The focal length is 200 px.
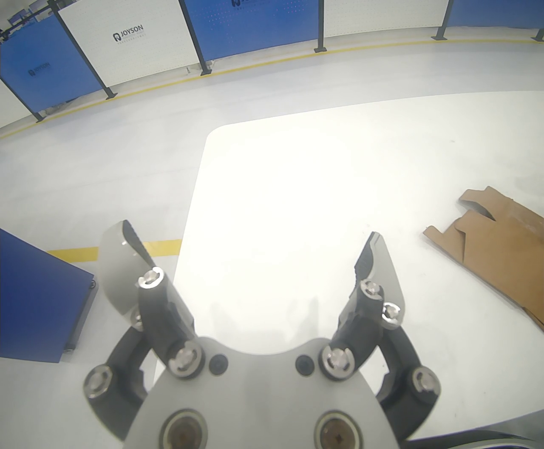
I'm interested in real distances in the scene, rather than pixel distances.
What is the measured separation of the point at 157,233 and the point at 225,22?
8.937 ft

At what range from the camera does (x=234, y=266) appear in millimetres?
308

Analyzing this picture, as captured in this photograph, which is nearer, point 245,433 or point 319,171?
point 245,433

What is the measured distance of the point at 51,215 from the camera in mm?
1662

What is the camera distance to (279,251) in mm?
309

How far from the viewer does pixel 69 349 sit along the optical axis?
39.64 inches

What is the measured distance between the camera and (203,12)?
2245 millimetres

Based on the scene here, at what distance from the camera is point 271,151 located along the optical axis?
45.0 cm

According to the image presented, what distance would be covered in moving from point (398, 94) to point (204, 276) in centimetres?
224.5

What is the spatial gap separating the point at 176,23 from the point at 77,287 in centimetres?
312.7

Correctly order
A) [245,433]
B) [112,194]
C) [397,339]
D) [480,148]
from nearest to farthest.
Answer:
[245,433] → [397,339] → [480,148] → [112,194]

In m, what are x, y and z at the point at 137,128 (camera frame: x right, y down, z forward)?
(-1.430, -1.080, 2.238)

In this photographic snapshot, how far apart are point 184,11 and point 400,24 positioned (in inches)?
101.90

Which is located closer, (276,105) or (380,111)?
(380,111)

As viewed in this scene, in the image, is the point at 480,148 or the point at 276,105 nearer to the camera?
the point at 480,148

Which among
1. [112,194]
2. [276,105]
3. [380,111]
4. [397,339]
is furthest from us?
[276,105]

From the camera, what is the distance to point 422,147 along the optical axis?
1.263 ft

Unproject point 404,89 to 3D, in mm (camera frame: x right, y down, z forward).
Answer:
(1266, -1217, 1743)

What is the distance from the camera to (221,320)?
0.877 feet

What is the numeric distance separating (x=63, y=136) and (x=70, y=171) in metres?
1.143

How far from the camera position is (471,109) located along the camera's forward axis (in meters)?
0.429

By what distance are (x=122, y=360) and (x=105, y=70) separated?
436.9 centimetres

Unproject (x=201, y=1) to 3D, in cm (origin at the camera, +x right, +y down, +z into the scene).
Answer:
(-72.5, -254.9, 214.1)
